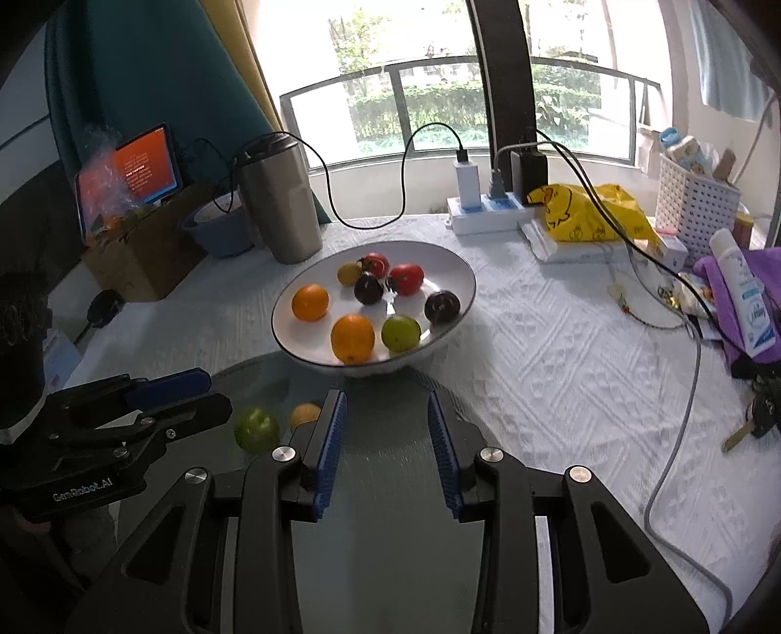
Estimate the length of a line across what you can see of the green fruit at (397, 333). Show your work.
True size ≈ 2.8 cm
Edge pixels: (381, 329), (419, 339)
Size in pixels = √((419 − 381)² + (339 − 329)²) = 39 px
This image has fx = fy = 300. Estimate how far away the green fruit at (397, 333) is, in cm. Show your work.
Depth = focal length × true size / size in pixels = 300 × 2.8 / 39 = 21.5 cm
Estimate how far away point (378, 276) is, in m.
0.299
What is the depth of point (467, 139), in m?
1.600
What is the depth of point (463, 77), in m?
1.304
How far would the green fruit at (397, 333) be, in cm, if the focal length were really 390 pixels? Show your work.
Depth = focal length × true size / size in pixels = 390 × 2.8 / 39 = 28.0 cm
